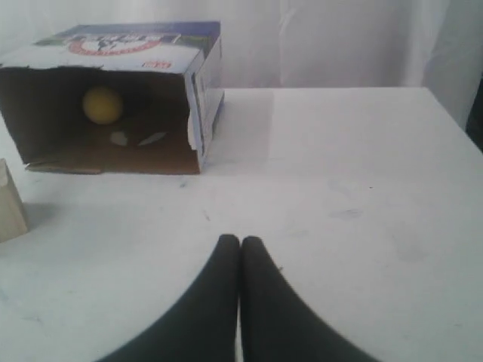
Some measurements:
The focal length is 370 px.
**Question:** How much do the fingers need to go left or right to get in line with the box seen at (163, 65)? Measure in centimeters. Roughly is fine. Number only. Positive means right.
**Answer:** -8

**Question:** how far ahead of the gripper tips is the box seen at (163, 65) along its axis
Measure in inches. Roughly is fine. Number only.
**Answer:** 13

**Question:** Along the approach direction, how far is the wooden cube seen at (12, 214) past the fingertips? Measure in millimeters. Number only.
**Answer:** 233

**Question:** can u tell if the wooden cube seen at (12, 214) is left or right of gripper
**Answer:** left

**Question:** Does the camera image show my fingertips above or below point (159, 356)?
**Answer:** above

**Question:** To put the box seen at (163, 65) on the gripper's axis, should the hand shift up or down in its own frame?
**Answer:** up

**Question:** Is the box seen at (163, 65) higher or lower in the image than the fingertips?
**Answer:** higher

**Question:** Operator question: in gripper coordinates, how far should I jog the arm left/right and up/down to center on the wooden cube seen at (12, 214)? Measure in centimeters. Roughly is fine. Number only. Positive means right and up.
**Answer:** (-22, -10)

